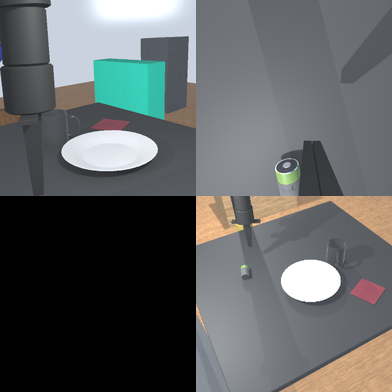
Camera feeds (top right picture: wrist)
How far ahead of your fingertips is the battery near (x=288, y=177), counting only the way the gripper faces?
Roughly 0.050 meters
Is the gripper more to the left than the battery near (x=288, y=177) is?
No
